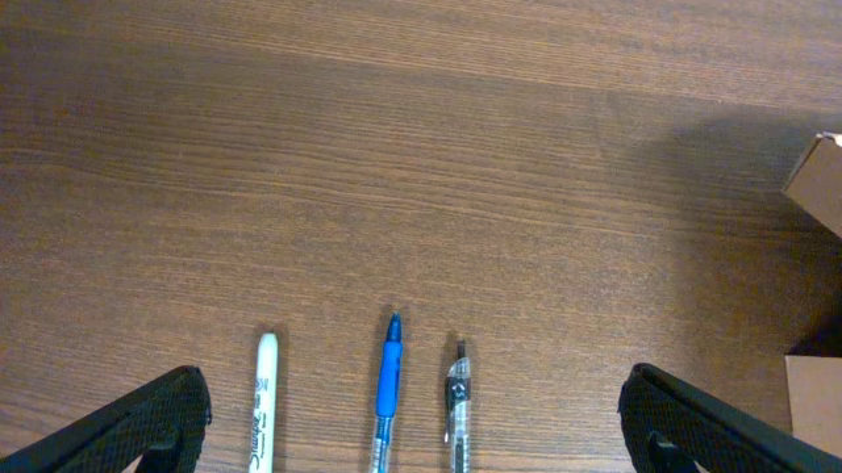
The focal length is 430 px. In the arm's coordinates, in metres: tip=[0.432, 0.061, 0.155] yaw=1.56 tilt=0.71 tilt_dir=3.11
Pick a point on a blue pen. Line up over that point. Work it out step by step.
Blue pen: pixel (392, 347)
Where the gripper would land: (414, 362)
Error right in the image: about -0.012 m
Error up in the image: about 0.009 m
Image right, in the arm's axes = (cos(yaw), sin(yaw)) = (cos(1.56), sin(1.56)) = (0.011, 1.000)
Image up, in the arm's axes = (-sin(yaw), cos(yaw)) = (-1.000, 0.011)
Move = error right * image right + error up * image up = -0.012 * (0.011, 1.000) + 0.009 * (-1.000, 0.011) = (-0.009, -0.012) m
Target = tip + move = (0.432, 0.061) + (-0.009, -0.012) = (0.423, 0.049) m
Distance to move = sqrt((-0.009)^2 + (-0.012)^2) = 0.015 m
Lined up before the move (within 0.02 m)? 0.015 < 0.02, so yes
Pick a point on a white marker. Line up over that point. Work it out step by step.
White marker: pixel (267, 350)
Where the gripper would land: (414, 362)
Error right in the image: about -0.084 m
Error up in the image: about 0.006 m
Image right, in the arm's axes = (cos(yaw), sin(yaw)) = (cos(1.56), sin(1.56)) = (0.011, 1.000)
Image up, in the arm's axes = (-sin(yaw), cos(yaw)) = (-1.000, 0.011)
Move = error right * image right + error up * image up = -0.084 * (0.011, 1.000) + 0.006 * (-1.000, 0.011) = (-0.007, -0.084) m
Target = tip + move = (0.432, 0.061) + (-0.007, -0.084) = (0.425, -0.023) m
Distance to move = sqrt((-0.007)^2 + (-0.084)^2) = 0.084 m
Lined up before the move (within 0.02 m)? 0.084 >= 0.02, so no
